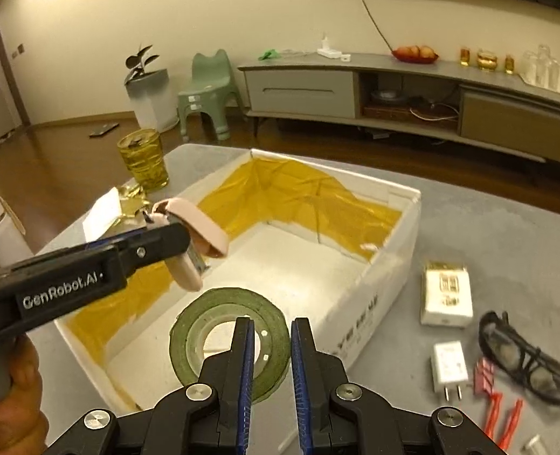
depth of the spot at pixel (146,419): 6.5 cm
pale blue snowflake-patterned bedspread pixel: not in view
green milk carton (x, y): green milk carton not found
closest between the spot at pixel (236,404) and the white charger at (450,364): the spot at pixel (236,404)
